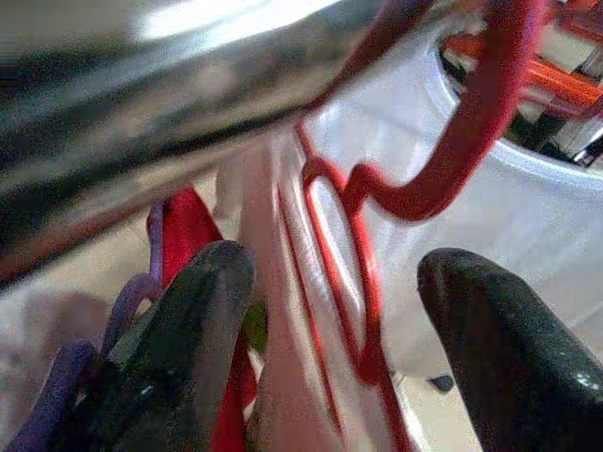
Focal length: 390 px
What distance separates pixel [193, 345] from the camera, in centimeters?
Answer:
~6.4 centimeters
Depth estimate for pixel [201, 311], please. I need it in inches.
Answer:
~2.7 inches
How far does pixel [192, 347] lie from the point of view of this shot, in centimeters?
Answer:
~6.3 centimeters
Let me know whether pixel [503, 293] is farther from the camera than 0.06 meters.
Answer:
Yes
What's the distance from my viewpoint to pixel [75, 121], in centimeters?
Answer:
~6.5 centimeters
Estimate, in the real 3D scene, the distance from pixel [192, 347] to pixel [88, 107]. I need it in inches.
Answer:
~1.8 inches
